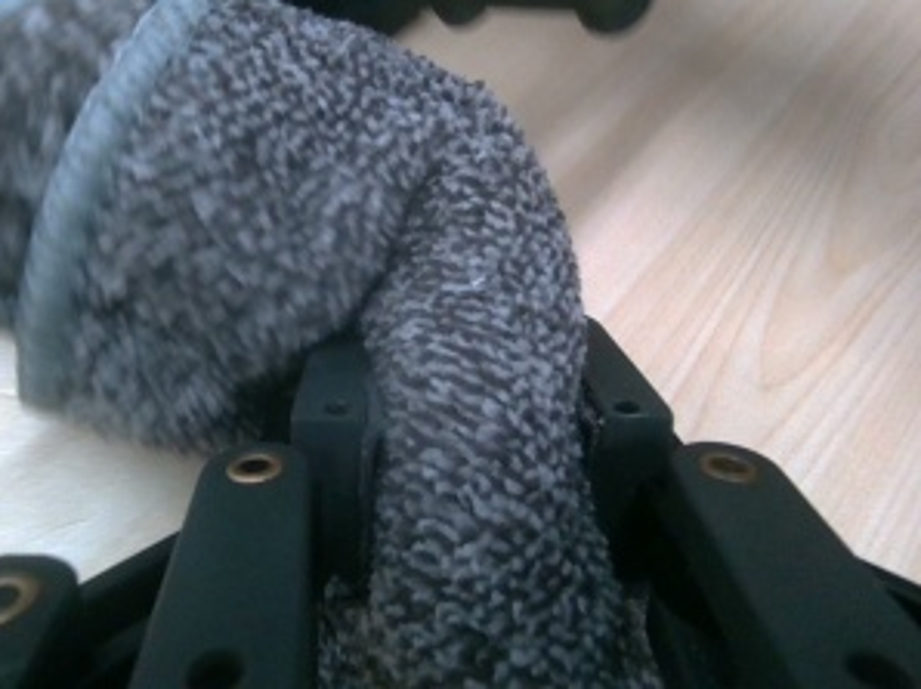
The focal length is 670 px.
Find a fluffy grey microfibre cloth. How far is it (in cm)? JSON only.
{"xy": [177, 180], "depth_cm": 7.1}
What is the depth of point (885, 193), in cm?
18.8
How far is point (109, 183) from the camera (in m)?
0.069
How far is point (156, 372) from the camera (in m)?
0.079
